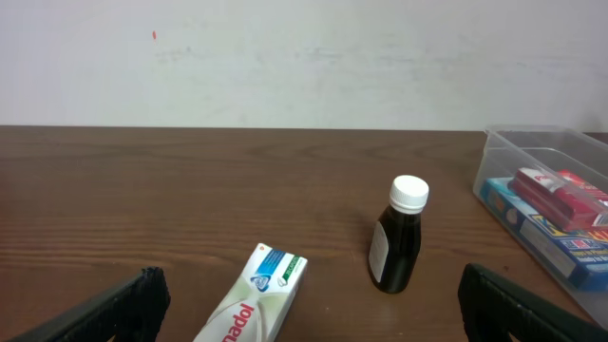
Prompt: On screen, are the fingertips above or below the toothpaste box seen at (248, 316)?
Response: The fingertips appear above the toothpaste box seen at (248, 316) in the image.

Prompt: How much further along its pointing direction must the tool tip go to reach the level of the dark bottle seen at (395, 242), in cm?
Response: Estimated 14.1cm.

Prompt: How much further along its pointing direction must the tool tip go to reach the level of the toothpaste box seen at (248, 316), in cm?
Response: Estimated 9.1cm.

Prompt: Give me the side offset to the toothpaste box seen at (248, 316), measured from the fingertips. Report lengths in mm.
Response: Maybe 44mm to the left.

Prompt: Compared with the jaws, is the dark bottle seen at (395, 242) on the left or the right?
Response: Going by the photo, right.

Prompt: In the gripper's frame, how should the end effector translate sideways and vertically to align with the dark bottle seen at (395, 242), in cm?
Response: Shift 7.7cm to the right and 10.0cm down.

